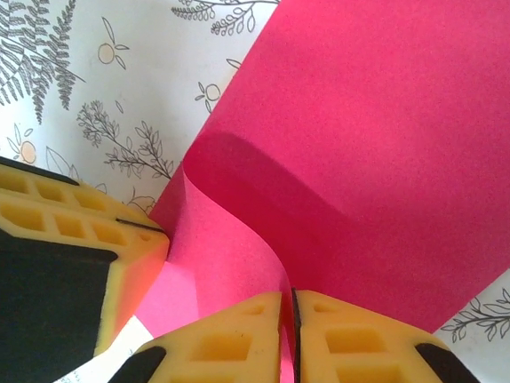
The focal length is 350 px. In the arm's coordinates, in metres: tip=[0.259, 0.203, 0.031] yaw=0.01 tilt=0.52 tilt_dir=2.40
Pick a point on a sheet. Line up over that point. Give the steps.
Sheet: pixel (415, 121)
Spot straight below the gripper: (310, 280)
Gap right in the picture ≈ 0.030 m
Gap up in the picture ≈ 0.050 m
Picture right, in the arm's axes = (cos(yaw), sin(yaw)) = (cos(0.01), sin(0.01)) = (1.000, 0.010)
Picture up, in the arm's axes = (-sin(yaw), cos(yaw)) = (-0.010, 1.000)
Move = gap right * picture right + gap up * picture up = 0.030 * (1.000, 0.010) + 0.050 * (-0.010, 1.000) = (0.029, 0.050) m
New position = tip + move = (0.259, 0.203) + (0.029, 0.050) = (0.288, 0.253) m
Distance to move = sqrt(0.029^2 + 0.050^2) = 0.058 m
Lined up before moving (within 0.02 m)? 0.058 >= 0.02, so no
